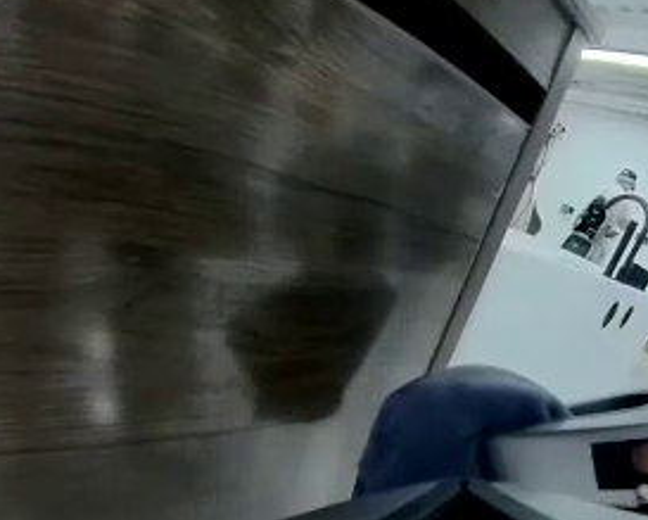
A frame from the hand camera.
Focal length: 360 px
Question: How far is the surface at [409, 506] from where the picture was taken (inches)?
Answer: Measured from the camera, the surface at [409, 506] is 3.1 inches away.

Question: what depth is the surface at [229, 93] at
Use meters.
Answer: From the viewpoint of this photo, the surface at [229, 93] is 0.128 meters away.

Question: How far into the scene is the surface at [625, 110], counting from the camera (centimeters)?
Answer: The z-distance from the camera to the surface at [625, 110] is 324.7 centimeters.

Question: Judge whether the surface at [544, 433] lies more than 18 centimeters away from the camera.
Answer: no

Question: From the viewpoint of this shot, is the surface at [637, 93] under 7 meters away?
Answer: yes

